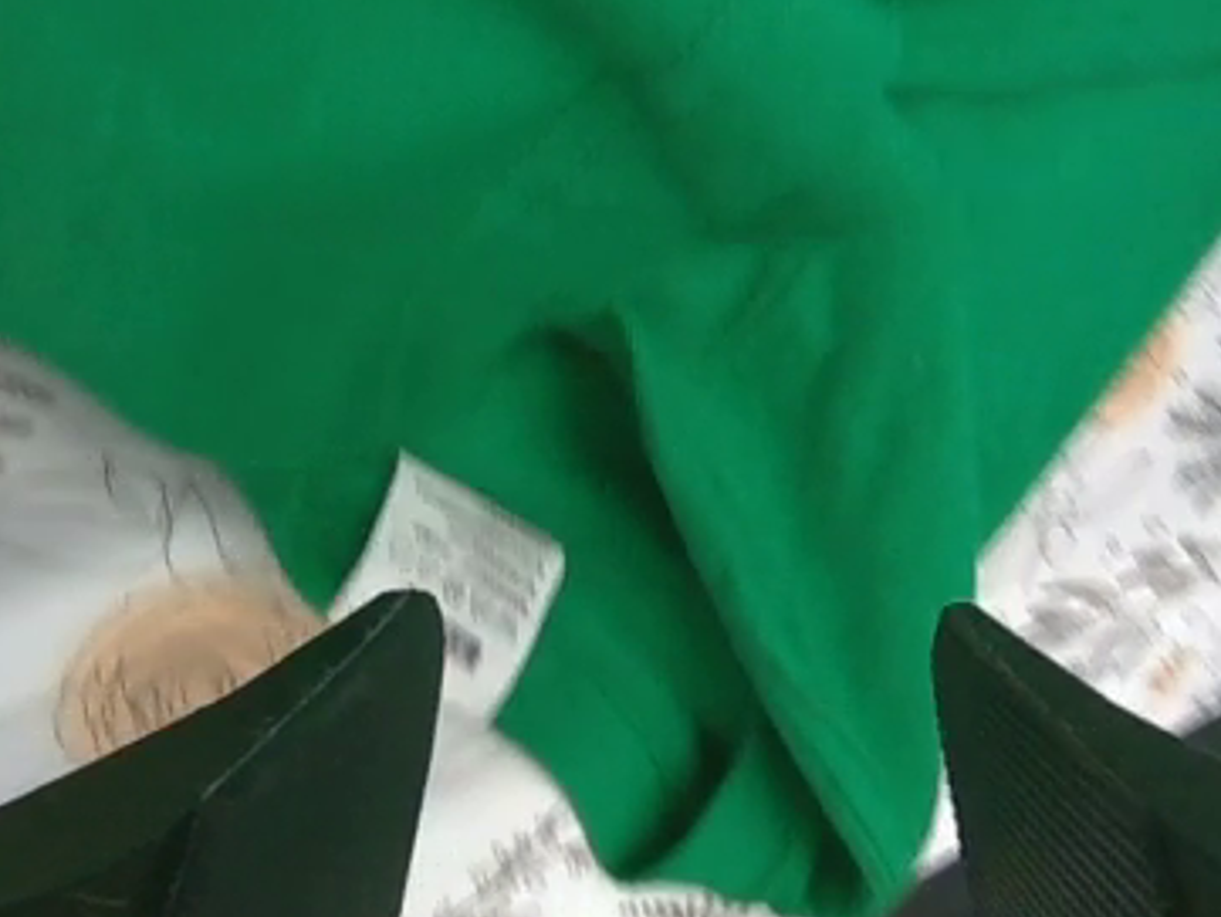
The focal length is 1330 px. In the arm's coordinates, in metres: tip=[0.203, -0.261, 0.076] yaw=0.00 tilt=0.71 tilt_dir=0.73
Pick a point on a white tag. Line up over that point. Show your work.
White tag: pixel (448, 543)
Where the gripper would land: (473, 464)
Error right in the image: about -0.006 m
Error up in the image: about -0.009 m
Image right, in the arm's axes = (cos(yaw), sin(yaw)) = (cos(0.00), sin(0.00)) = (1.000, 0.000)
Image up, in the arm's axes = (-sin(yaw), cos(yaw)) = (0.000, 1.000)
Move = error right * image right + error up * image up = -0.006 * (1.000, 0.000) + (-0.009) * (0.000, 1.000) = (-0.006, -0.009) m
Target = tip + move = (0.203, -0.261) + (-0.006, -0.009) = (0.197, -0.270) m
Distance to move = sqrt((-0.006)^2 + (-0.009)^2) = 0.011 m
Already lined up (within 0.02 m)? 0.011 < 0.02, so yes
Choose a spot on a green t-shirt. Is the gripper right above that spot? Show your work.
Green t-shirt: pixel (681, 89)
Where the gripper would land: (473, 464)
Error right in the image: about 0.003 m
Error up in the image: about 0.059 m
Image right, in the arm's axes = (cos(yaw), sin(yaw)) = (cos(0.00), sin(0.00)) = (1.000, 0.000)
Image up, in the arm's axes = (-sin(yaw), cos(yaw)) = (0.000, 1.000)
Move = error right * image right + error up * image up = 0.003 * (1.000, 0.000) + 0.059 * (0.000, 1.000) = (0.003, 0.059) m
Target = tip + move = (0.203, -0.261) + (0.003, 0.059) = (0.206, -0.202) m
Distance to move = sqrt(0.003^2 + 0.059^2) = 0.059 m
Lined up (within 0.02 m)? 0.059 >= 0.02, so no
